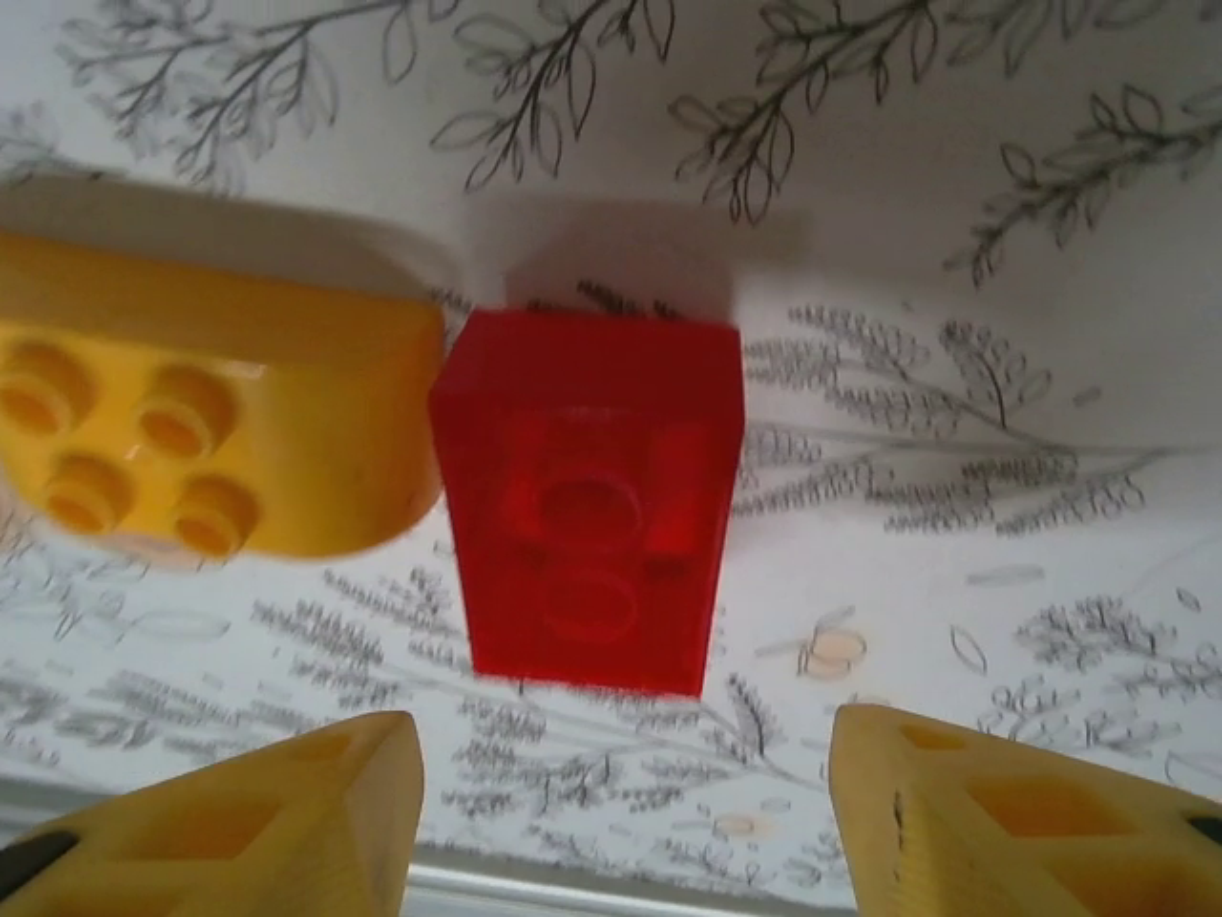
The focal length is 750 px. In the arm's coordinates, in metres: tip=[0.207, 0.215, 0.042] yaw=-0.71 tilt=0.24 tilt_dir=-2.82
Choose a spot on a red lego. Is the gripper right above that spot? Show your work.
Red lego: pixel (589, 501)
Where the gripper would land: (633, 678)
Offset right in the image ≈ -0.005 m
Offset up in the image ≈ 0.031 m
Image right, in the arm's axes = (cos(yaw), sin(yaw)) = (cos(-0.71), sin(-0.71)) = (0.758, -0.652)
Image up, in the arm's axes = (-sin(yaw), cos(yaw)) = (0.652, 0.758)
Move = offset right * image right + offset up * image up = -0.005 * (0.758, -0.652) + 0.031 * (0.652, 0.758) = (0.016, 0.027) m
New position = tip + move = (0.207, 0.215) + (0.016, 0.027) = (0.223, 0.242) m
Distance to move = sqrt(0.016^2 + 0.027^2) = 0.031 m
Lined up (within 0.02 m)? 0.031 >= 0.02, so no
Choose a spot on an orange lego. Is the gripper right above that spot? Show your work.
Orange lego: pixel (210, 430)
Where the gripper would land: (633, 678)
Offset right in the image ≈ -0.047 m
Offset up in the image ≈ 0.038 m
Image right, in the arm's axes = (cos(yaw), sin(yaw)) = (cos(-0.71), sin(-0.71)) = (0.758, -0.652)
Image up, in the arm's axes = (-sin(yaw), cos(yaw)) = (0.652, 0.758)
Move = offset right * image right + offset up * image up = -0.047 * (0.758, -0.652) + 0.038 * (0.652, 0.758) = (-0.011, 0.059) m
New position = tip + move = (0.207, 0.215) + (-0.011, 0.059) = (0.196, 0.274) m
Distance to move = sqrt((-0.011)^2 + 0.059^2) = 0.060 m
Lined up (within 0.02 m)? 0.060 >= 0.02, so no
